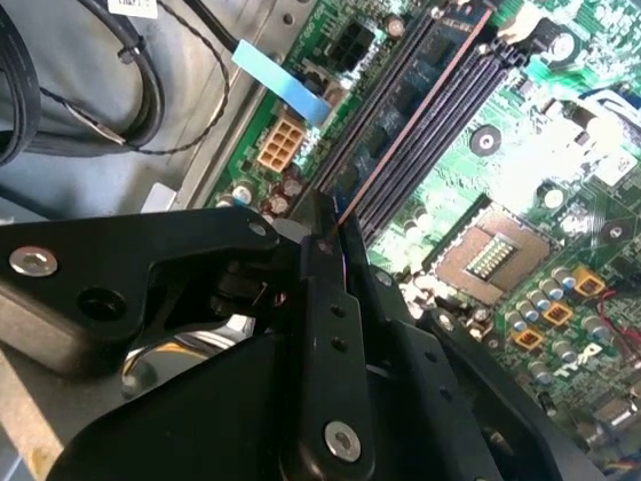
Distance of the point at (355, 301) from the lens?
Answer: 10.1 cm.
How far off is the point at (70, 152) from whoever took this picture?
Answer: 17.6 cm.
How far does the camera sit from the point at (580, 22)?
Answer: 15.3 cm.
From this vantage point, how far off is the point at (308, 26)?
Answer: 15.2 cm.
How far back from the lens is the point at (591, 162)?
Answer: 17.8 cm.
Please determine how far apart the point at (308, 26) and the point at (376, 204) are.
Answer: 6.9 cm.
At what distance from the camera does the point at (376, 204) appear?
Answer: 17.9 cm.
